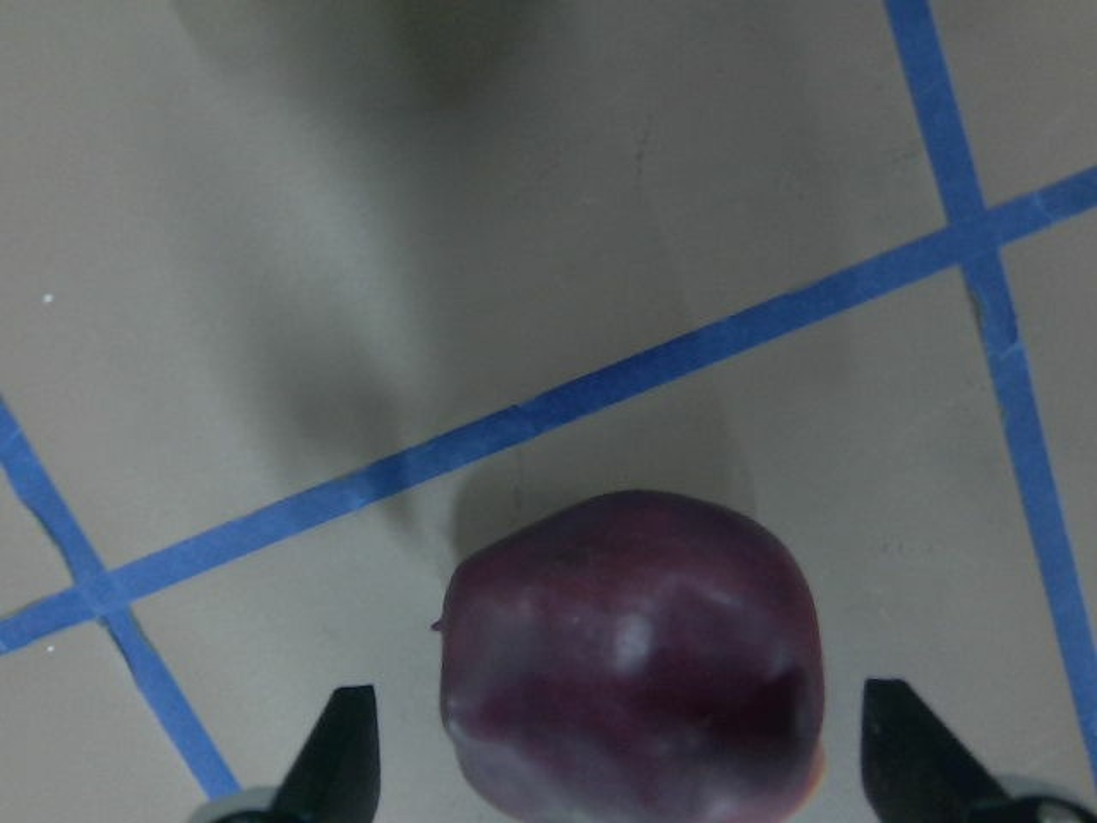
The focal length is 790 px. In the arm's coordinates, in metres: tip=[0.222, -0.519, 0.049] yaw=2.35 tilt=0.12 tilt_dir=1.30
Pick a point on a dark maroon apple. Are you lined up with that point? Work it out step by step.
Dark maroon apple: at (635, 659)
Where the gripper would land: (614, 699)
Gap right in the picture ~ 0.003 m
Gap up in the picture ~ 0.012 m
Picture right, in the arm's axes = (cos(yaw), sin(yaw)) = (cos(2.35), sin(2.35)) = (-0.703, 0.711)
Picture up, in the arm's axes = (-sin(yaw), cos(yaw)) = (-0.711, -0.703)
Move = gap right * picture right + gap up * picture up = 0.003 * (-0.703, 0.711) + 0.012 * (-0.711, -0.703) = (-0.011, -0.006) m
New position = tip + move = (0.222, -0.519) + (-0.011, -0.006) = (0.211, -0.525) m
Length of the move = sqrt((-0.011)**2 + (-0.006)**2) = 0.013 m
Lined up (within 0.02 m)? 0.013 < 0.02, so yes
